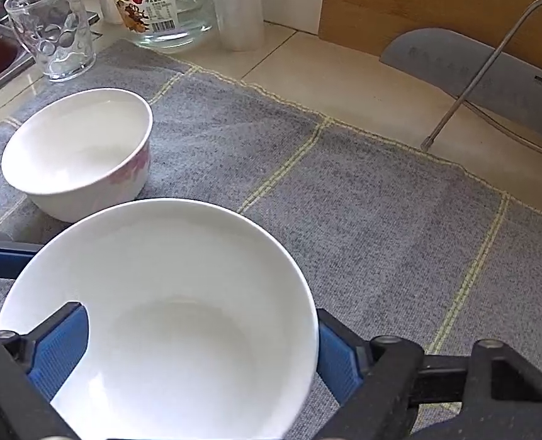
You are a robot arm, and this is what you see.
The surface at [305, 78] is less than 20 centimetres from camera, true?
no
Which sits in front relative to the camera, the surface at [489, 396] or the surface at [398, 130]?
the surface at [489, 396]
The surface at [24, 203] is how far from the camera? Report lengths in cm.
31.7 centimetres
